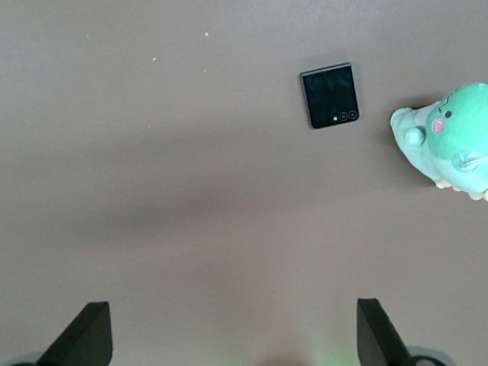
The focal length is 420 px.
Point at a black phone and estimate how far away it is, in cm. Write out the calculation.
Location: (329, 84)
Endpoints: (325, 67), (336, 124)
Apparent size = √((336 - 325)² + (124 - 67)²) = 58 px
True size ≈ 8.3 cm
Depth = focal length × true size / apparent size = 420 × 8.3 / 58 = 60.1 cm
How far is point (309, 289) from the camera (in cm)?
67.6
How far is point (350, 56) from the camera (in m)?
0.590
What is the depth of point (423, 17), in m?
0.576
